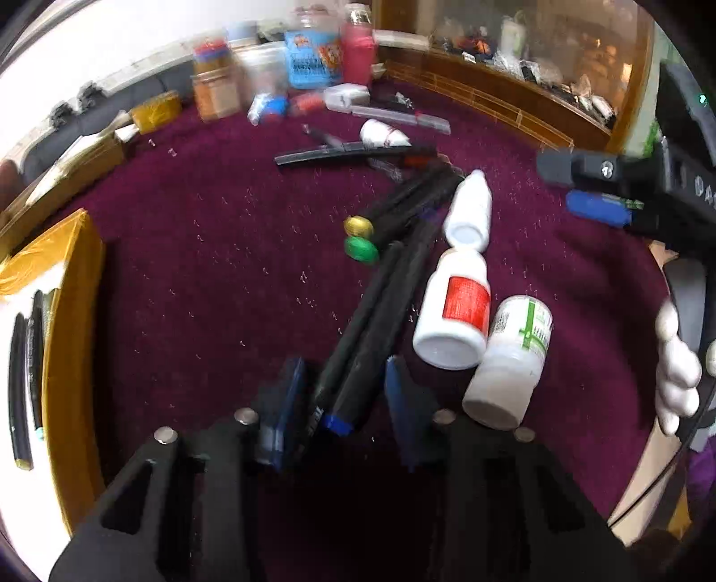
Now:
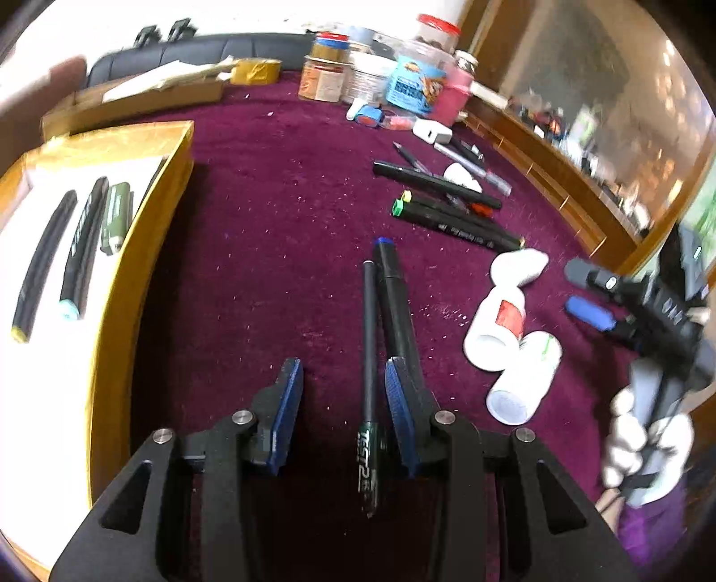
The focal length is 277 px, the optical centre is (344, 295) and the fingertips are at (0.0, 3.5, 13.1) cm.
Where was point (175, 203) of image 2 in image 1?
[92, 294]
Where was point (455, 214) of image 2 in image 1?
[379, 181]
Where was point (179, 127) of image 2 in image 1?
[74, 219]
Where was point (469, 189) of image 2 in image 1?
[393, 146]
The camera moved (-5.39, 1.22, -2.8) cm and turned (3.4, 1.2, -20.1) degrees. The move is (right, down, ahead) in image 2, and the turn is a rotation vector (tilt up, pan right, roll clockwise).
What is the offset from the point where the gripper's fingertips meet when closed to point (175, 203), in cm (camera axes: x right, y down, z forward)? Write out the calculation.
Match in image 1: (92, 294)
Lens distortion: too large to triangulate
Depth ≈ 15.8 cm
Right of the camera ≈ -11.6 cm
Down from the camera ≈ -6.3 cm
Offset = (right, down, depth) − fingertips = (-11.6, -6.3, 15.8) − (0.0, 3.5, 13.1) = (-11.6, -9.8, 2.7) cm
Between the fingers? no
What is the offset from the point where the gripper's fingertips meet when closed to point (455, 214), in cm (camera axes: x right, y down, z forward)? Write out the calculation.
Match in image 1: (379, 181)
Lens distortion: too large to triangulate
Depth ≈ 24.0 cm
Right of the camera ≈ 10.6 cm
Down from the camera ≈ -7.7 cm
Offset = (right, down, depth) − fingertips = (10.6, -7.7, 24.0) − (0.0, 3.5, 13.1) = (10.6, -11.2, 10.9) cm
Between the fingers? no
